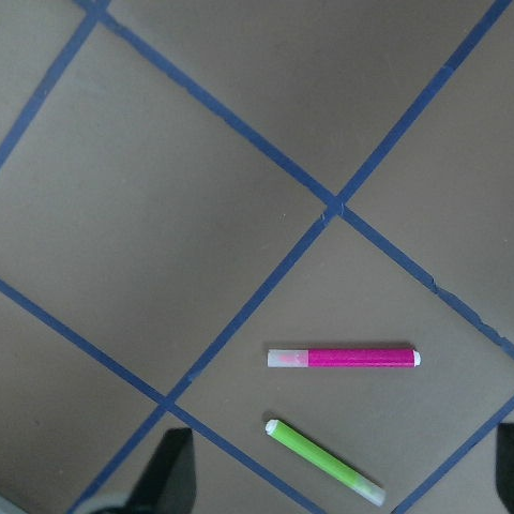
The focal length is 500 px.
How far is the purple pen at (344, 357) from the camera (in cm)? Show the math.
Real span ≈ 13.2 cm
Edge pixels: (268, 357), (420, 357)
Span in pixels = 420 - 268 = 152 px
Distance from the camera = focal length * real span / span in pixels = 500 * 13.2 / 152 = 43.4 cm
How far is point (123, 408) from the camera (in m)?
0.455
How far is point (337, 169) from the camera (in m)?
0.400
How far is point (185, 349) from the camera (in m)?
0.440
